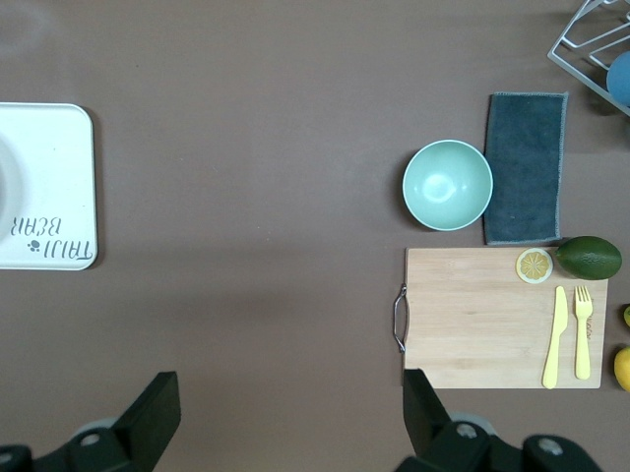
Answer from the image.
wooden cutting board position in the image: (492, 314)
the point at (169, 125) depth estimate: 59.7 cm
